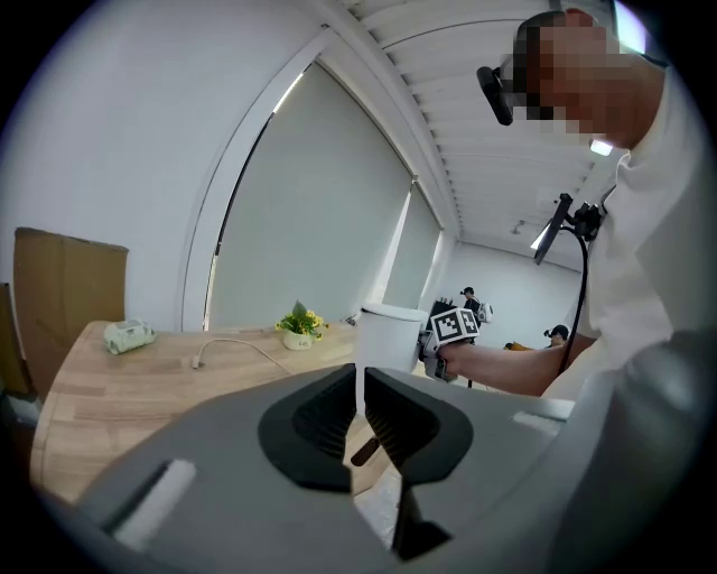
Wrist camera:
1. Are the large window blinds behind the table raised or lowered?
The blinds are lowered.
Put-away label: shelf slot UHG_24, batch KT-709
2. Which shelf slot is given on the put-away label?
The shelf slot is UHG_24.
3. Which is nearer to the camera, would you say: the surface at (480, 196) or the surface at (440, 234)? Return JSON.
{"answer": "surface at (480, 196)"}
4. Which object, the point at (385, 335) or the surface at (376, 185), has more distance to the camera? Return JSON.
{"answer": "surface at (376, 185)"}
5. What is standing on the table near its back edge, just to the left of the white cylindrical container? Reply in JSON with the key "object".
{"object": "potted plant with yellow flowers"}
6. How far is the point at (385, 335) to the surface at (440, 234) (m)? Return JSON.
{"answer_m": 3.96}
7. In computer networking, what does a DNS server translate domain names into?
A DNS server translates domain names into IP addresses.
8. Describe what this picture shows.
A fisheye view past a black two-jawed gripper shows a wooden table with several items on it, while a person in a white top and headgear works beside it in a white room.
